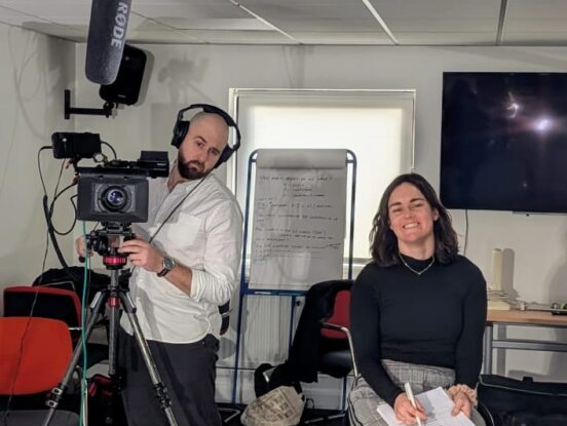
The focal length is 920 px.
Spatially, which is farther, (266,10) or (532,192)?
(532,192)

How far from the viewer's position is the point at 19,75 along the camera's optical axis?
539 cm

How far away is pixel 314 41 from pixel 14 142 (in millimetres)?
1863

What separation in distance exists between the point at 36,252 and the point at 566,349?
3.18 m

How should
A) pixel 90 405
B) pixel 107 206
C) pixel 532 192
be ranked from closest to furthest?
pixel 107 206 < pixel 90 405 < pixel 532 192

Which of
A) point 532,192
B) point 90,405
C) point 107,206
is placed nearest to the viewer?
point 107,206

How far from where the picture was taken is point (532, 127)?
17.7 ft

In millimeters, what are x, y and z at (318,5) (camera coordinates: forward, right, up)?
(4290, 166, 962)

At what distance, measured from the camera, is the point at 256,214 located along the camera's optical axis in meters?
5.63

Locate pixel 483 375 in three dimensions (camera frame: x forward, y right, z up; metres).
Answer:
(5.05, 1.11, -0.90)

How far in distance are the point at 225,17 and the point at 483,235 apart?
2083 millimetres

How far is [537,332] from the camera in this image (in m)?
5.62

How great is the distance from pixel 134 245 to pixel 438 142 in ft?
11.0

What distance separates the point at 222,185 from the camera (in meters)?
3.18

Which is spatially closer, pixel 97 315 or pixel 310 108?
pixel 97 315

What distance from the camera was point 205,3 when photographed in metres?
4.32

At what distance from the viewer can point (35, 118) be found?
5600mm

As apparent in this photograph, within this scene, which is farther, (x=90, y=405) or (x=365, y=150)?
(x=365, y=150)

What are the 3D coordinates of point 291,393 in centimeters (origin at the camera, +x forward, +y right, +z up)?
(528, 5, -104)

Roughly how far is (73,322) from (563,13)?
288cm

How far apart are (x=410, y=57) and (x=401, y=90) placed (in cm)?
21

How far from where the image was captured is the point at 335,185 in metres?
5.61

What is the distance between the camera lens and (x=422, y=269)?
10.5 ft
